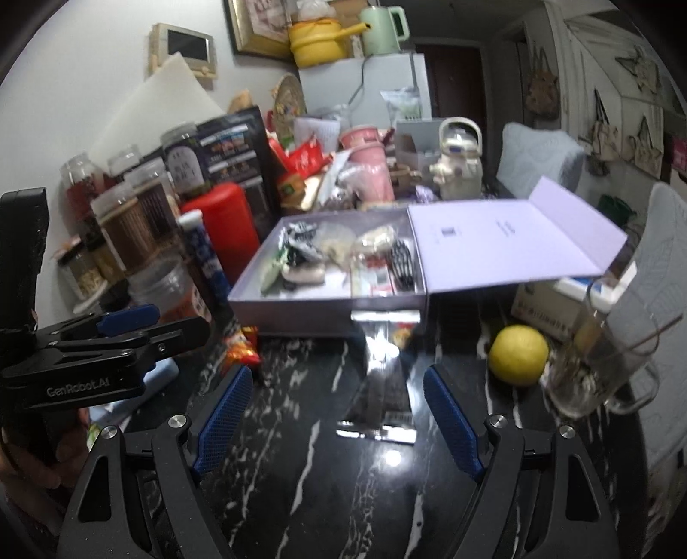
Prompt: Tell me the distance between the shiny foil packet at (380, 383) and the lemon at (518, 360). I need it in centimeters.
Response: 12.2 cm.

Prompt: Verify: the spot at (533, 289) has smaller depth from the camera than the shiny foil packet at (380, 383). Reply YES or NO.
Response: NO.

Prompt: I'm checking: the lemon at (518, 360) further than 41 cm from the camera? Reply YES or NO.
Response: NO.

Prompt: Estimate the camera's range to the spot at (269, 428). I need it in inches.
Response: 8.7 in.

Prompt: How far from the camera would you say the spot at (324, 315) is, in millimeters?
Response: 279 mm.

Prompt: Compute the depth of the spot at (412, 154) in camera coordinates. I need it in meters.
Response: 0.545 m.

